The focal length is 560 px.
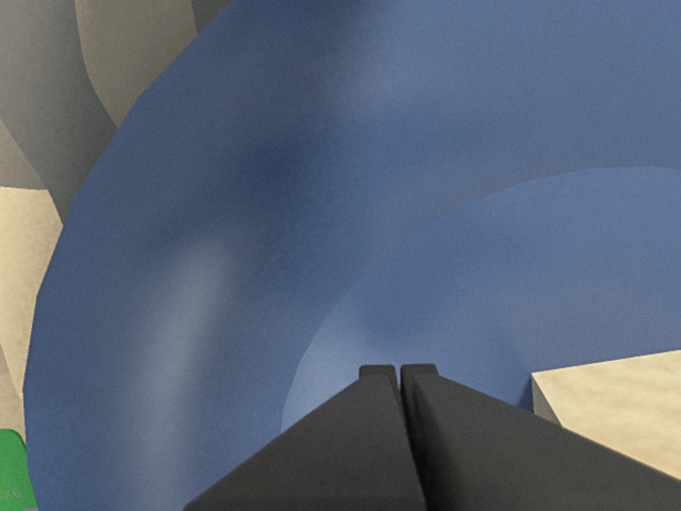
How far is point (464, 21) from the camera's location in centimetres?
9.2

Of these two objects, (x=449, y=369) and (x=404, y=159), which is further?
(x=449, y=369)

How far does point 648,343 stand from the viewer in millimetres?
122

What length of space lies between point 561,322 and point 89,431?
10.4cm

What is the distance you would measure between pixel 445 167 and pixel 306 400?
0.06 m

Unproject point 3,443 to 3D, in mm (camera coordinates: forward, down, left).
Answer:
(135, 45, 82)

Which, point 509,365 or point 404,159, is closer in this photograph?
point 404,159

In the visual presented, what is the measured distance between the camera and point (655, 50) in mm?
95

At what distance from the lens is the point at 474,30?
92 millimetres

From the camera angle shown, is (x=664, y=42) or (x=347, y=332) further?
(x=347, y=332)

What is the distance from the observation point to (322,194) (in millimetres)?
104

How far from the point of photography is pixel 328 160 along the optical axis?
3.98 inches

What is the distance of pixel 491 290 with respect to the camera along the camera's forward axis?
0.12m

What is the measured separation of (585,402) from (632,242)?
3.4 cm

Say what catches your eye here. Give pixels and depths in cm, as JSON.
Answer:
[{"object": "cube", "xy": [619, 406], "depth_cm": 11.0}, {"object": "plate", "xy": [353, 228], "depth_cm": 11.0}]

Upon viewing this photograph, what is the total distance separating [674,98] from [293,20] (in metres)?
0.07

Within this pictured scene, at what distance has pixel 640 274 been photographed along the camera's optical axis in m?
0.12

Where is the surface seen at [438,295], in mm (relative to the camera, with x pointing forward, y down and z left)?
(118, 8, -21)
